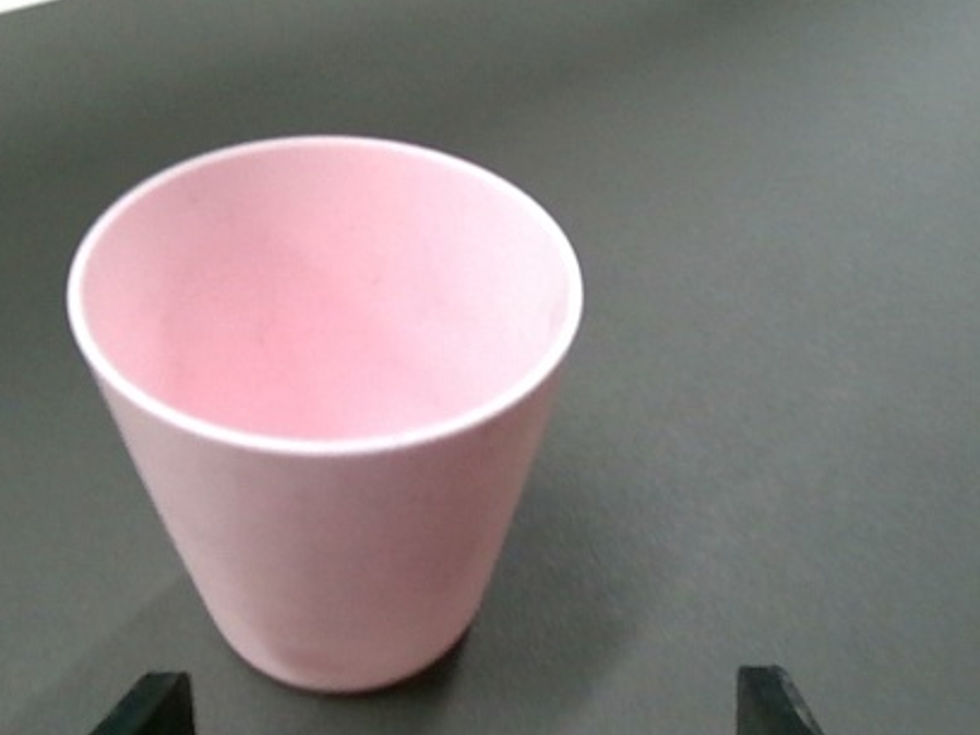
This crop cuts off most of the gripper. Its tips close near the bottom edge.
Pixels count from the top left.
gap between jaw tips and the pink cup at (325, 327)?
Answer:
about 8.2 centimetres
